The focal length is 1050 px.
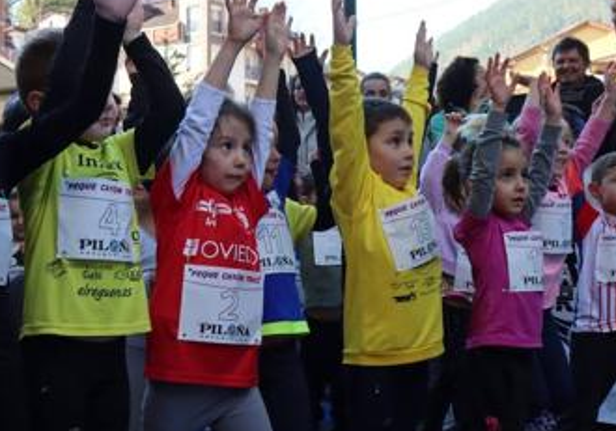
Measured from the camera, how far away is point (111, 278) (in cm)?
310

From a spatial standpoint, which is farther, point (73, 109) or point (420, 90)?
point (420, 90)

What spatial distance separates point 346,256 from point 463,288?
926mm

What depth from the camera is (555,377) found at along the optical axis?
16.1 feet

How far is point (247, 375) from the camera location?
3406 millimetres

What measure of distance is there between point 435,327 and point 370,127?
2.63ft

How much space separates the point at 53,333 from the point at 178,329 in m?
0.49

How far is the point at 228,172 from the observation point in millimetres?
3479

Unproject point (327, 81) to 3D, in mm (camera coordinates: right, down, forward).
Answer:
(74, -510, 4019)

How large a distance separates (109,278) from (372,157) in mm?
1342

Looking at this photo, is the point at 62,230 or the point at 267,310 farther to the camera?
the point at 267,310

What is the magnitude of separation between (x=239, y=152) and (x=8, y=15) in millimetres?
38313

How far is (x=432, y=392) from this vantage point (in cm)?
602

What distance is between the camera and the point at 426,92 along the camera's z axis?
432 cm

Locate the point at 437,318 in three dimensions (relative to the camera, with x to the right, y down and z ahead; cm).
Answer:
(49, 39, 396)

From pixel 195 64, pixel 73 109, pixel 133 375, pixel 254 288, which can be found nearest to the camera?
pixel 73 109

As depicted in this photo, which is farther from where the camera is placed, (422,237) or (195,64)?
(195,64)

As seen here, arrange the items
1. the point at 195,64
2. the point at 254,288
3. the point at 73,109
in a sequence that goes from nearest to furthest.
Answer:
the point at 73,109
the point at 254,288
the point at 195,64

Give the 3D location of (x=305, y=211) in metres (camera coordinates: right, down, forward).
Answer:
(-0.01, -0.02, 4.51)

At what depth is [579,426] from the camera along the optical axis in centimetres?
513

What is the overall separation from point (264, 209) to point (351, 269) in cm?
46

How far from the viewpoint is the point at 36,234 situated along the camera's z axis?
10.1ft

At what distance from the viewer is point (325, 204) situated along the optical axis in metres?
4.26
